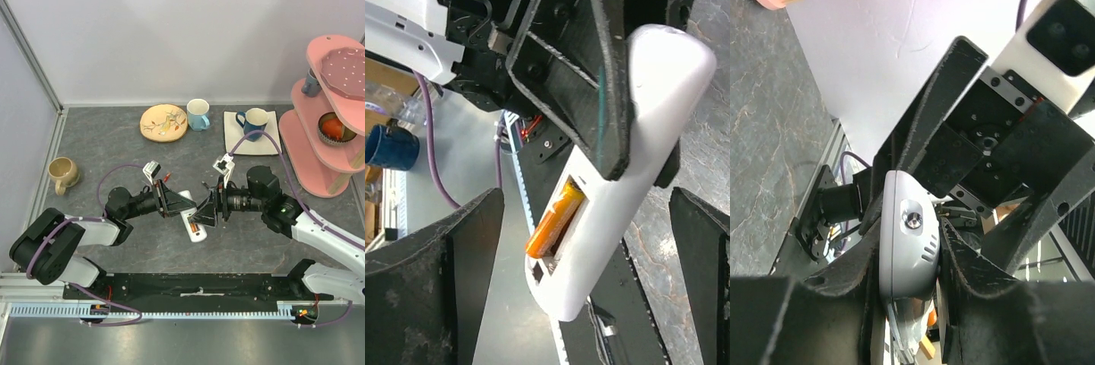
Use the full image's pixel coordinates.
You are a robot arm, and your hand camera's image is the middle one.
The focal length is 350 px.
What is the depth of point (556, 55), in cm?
15.1
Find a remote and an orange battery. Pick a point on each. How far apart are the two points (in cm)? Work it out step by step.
Remote: pixel (655, 114), depth ≈ 12.6 cm
Orange battery: pixel (556, 220), depth ≈ 16.1 cm
Difference across the image ≈ 6.0 cm
Depth difference = 16.1 − 12.6 = 3.5 cm
Distance = √(difference across the image² + depth difference²) = √(6.0² + 3.5²) = 6.9 cm
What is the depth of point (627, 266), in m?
0.355
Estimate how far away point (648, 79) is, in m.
0.127
